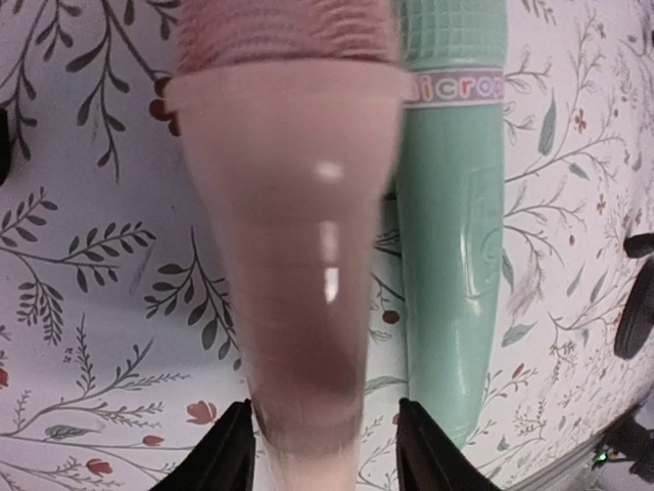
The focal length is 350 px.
After releasing the pink microphone located at <289, 89>, which way in the camera image should the wrist move to get to the mint microphone located at <451, 173>, right or left?
[a] left
[b] right
Answer: [b]
If an object at the centre and the mint microphone located at <451, 173> were listed from left to right, would the mint microphone located at <451, 173> be listed after or before the centre object?
[a] after
[b] before
Answer: [a]
